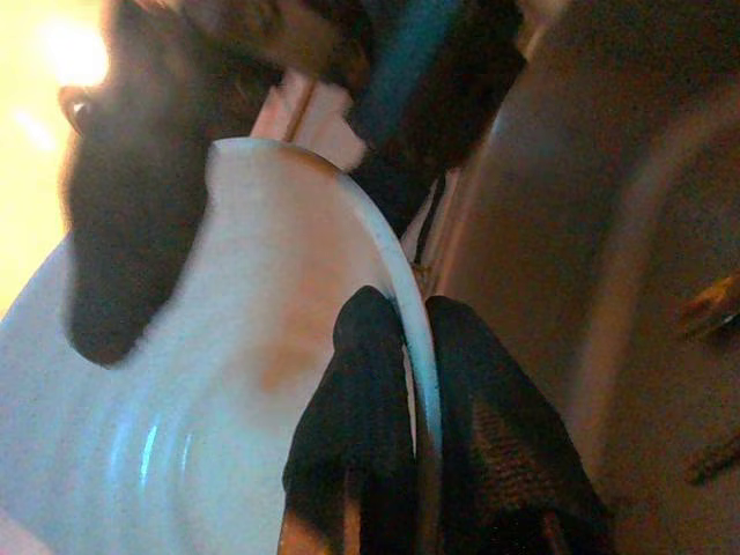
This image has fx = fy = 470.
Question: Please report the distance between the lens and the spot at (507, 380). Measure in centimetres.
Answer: Close to 6.6 centimetres.

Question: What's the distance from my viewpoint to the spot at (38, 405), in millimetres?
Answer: About 152 millimetres.

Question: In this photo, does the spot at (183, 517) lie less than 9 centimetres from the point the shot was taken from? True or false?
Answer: False

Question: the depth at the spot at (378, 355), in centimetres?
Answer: Close to 7.2 centimetres.

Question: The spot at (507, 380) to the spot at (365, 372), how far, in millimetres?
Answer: Estimated: 20 millimetres.

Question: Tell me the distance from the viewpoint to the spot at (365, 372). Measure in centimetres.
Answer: It's about 6.9 centimetres away.

